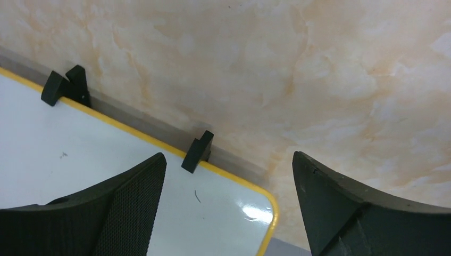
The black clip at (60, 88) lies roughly 17.4 cm from the fingertips.
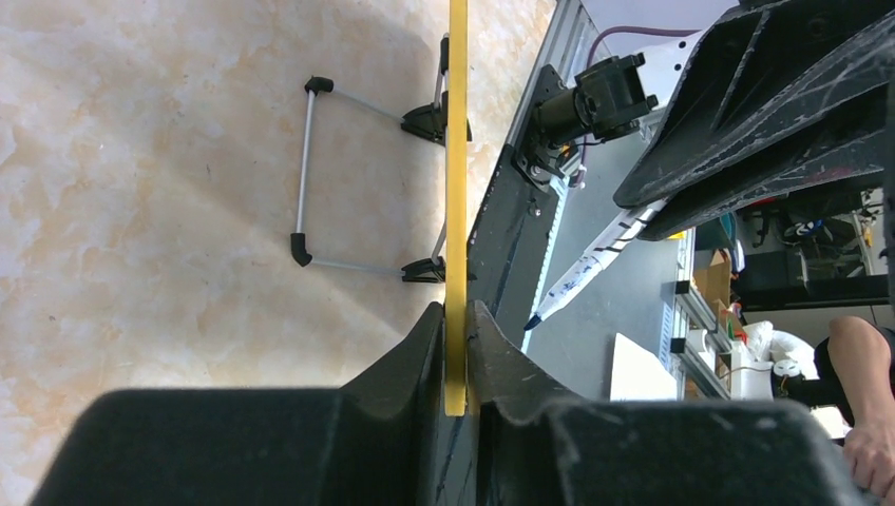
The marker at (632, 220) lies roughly 7.3 cm from the fingertips.
